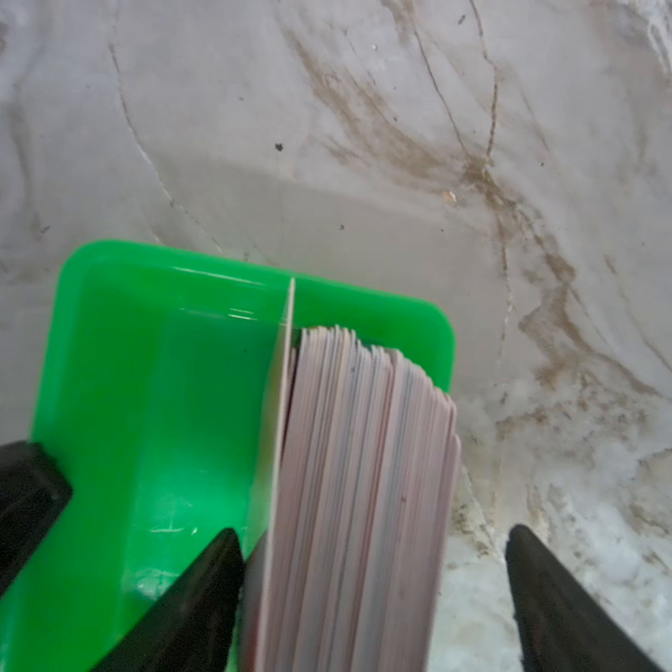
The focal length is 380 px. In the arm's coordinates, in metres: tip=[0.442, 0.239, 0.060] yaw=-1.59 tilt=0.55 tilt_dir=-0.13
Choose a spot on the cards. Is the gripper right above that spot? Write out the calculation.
Cards: at (359, 466)
Going straight down, the gripper lands at: (372, 548)
Gap right in the picture ~ -0.003 m
Gap up in the picture ~ 0.023 m
Picture right, in the arm's axes = (cos(yaw), sin(yaw)) = (cos(-1.59), sin(-1.59)) = (-0.019, -1.000)
Picture up, in the arm's axes = (-sin(yaw), cos(yaw)) = (1.000, -0.019)
Move = gap right * picture right + gap up * picture up = -0.003 * (-0.019, -1.000) + 0.023 * (1.000, -0.019) = (0.023, 0.003) m
New position = tip + move = (0.442, 0.239) + (0.023, 0.003) = (0.465, 0.242) m
Length of the move = sqrt(0.023**2 + 0.003**2) = 0.023 m
Lined up (within 0.02 m)? 0.023 >= 0.02, so no
